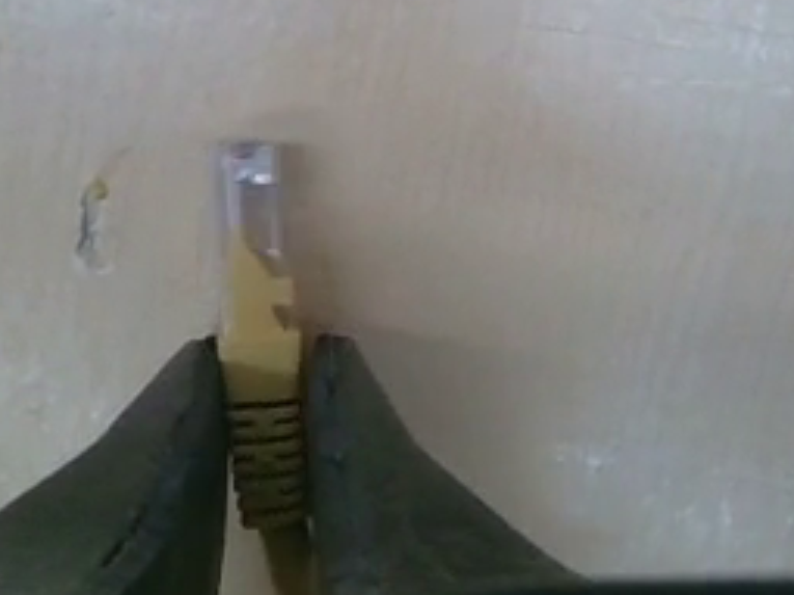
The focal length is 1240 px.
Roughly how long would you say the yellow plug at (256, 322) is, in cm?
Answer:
Approx. 4.5 cm.
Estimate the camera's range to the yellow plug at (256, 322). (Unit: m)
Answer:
Approx. 0.141 m.
